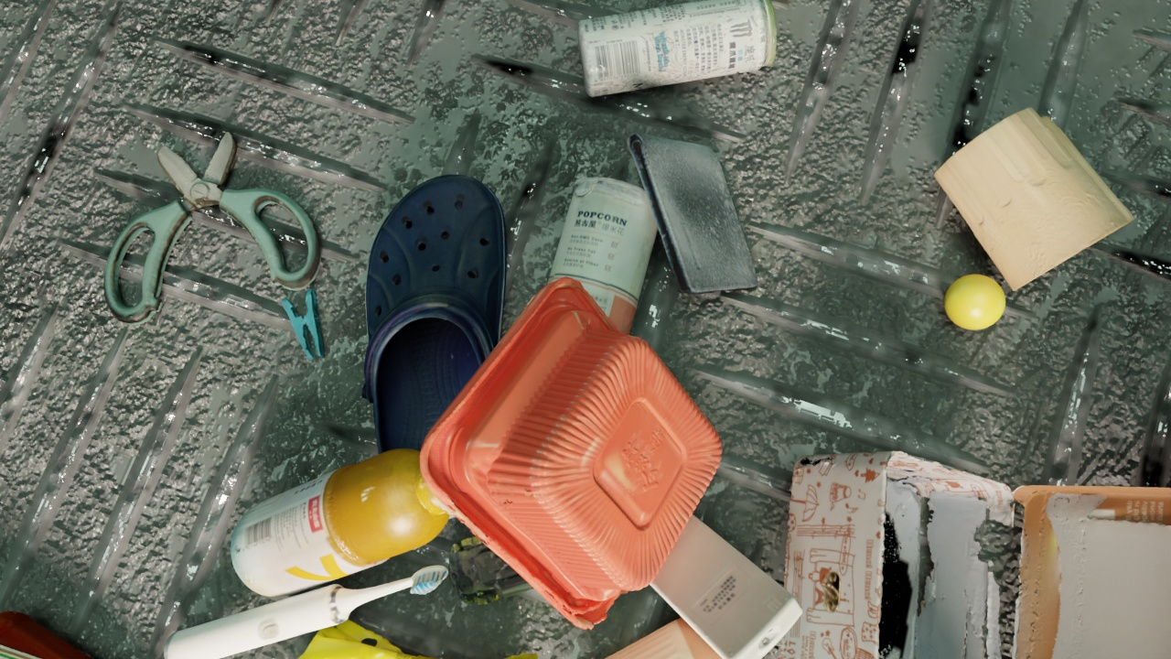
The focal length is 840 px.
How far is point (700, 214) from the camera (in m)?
0.60
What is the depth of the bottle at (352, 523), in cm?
55.1
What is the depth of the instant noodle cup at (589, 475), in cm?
51.8
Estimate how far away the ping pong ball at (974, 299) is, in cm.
60.9
